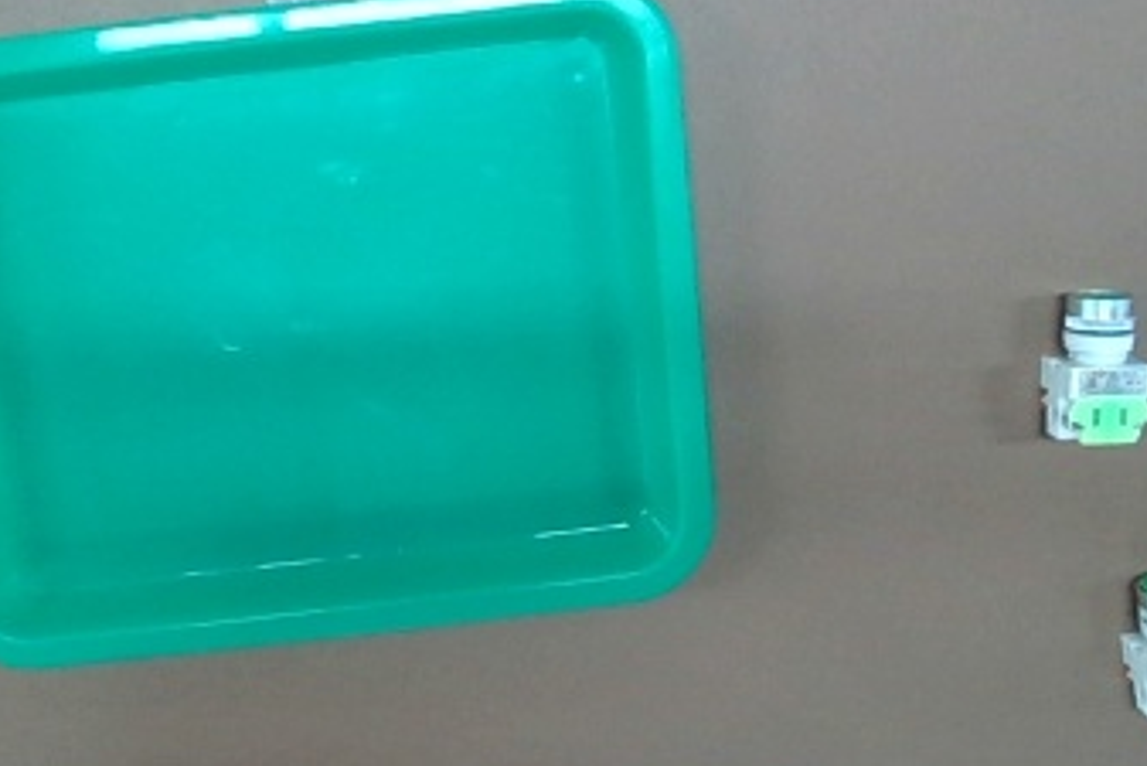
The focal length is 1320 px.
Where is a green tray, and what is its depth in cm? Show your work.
Position in the image: (287, 314)
Opposite edges: (256, 7), (329, 639)
Size in pixels = √((329 - 256)² + (639 - 7)²) = 636 px
Real size ≈ 26.5 cm
Depth = focal length · real size / size in pixels = 1320 · 26.5 / 636 = 55.0 cm
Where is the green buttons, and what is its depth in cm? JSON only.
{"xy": [1101, 372], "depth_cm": 55.8}
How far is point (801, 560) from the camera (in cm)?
59.5
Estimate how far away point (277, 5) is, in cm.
52.4
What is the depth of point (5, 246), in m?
0.562
